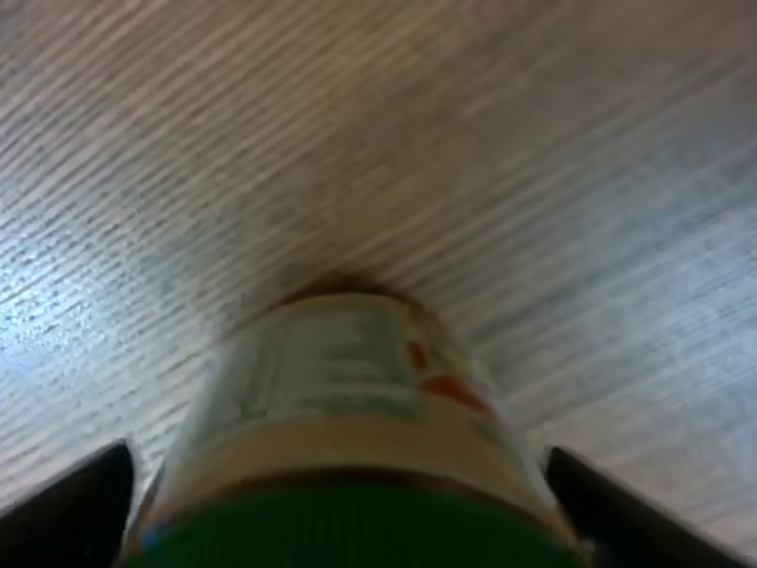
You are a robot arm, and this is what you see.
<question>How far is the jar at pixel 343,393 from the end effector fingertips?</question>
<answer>2.8 cm.</answer>
